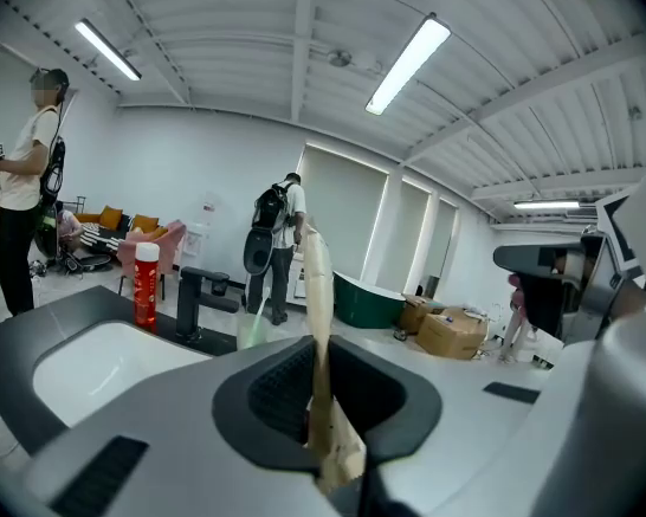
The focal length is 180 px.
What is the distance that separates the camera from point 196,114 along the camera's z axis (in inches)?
82.14

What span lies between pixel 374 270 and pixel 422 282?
4.079 ft

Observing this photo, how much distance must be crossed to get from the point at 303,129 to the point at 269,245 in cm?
216.1

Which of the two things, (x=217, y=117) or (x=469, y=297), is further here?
(x=469, y=297)

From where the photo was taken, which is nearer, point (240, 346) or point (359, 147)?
point (240, 346)

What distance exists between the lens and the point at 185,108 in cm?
200.7

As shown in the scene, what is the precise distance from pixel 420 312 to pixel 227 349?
109.41 inches

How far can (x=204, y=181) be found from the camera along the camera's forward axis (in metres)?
2.337

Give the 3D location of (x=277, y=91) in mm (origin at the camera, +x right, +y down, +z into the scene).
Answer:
(-619, -2267, 1842)

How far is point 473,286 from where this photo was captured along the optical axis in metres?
3.505

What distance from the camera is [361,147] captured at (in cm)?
276.0

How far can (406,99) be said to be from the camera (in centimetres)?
153.3

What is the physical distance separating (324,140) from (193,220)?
97.16 inches

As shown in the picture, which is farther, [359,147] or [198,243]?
[359,147]

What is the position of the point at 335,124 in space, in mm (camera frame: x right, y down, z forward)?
(196, -2067, 2365)

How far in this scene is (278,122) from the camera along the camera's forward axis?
241.1 centimetres

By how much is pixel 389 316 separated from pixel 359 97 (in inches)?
120.66

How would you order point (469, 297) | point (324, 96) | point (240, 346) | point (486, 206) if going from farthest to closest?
1. point (469, 297)
2. point (486, 206)
3. point (324, 96)
4. point (240, 346)

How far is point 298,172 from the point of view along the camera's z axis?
269.6 centimetres

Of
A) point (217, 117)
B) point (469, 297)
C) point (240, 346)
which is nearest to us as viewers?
point (240, 346)

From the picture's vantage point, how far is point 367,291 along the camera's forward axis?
91.91 inches

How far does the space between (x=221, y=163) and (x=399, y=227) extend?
126.95 inches

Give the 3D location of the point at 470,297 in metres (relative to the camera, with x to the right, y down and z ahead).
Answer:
(3.483, 0.957, 3.527)
